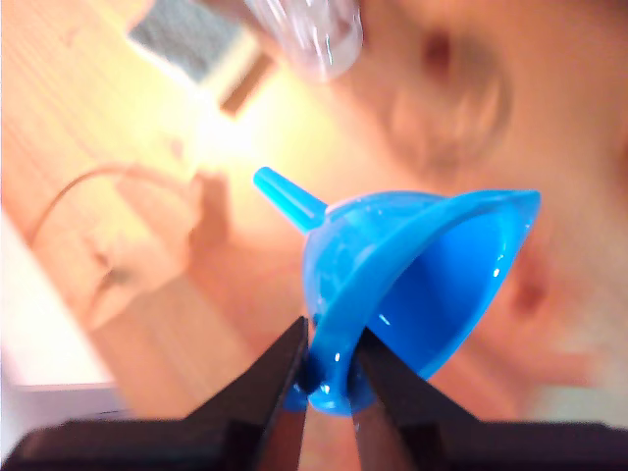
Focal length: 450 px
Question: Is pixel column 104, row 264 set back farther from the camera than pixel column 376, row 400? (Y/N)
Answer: Y

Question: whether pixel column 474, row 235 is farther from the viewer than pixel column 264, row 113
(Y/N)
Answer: N

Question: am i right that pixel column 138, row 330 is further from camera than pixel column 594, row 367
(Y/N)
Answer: Y

